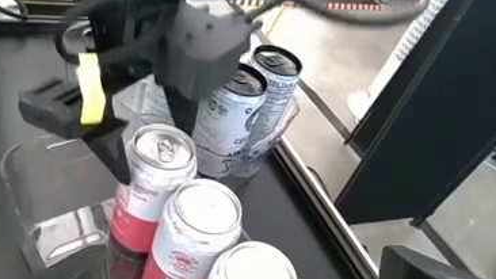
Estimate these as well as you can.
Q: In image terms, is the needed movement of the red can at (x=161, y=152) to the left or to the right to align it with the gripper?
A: right
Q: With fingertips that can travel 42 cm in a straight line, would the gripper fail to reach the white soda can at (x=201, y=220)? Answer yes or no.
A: no
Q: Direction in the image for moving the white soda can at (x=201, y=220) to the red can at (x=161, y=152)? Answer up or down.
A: up
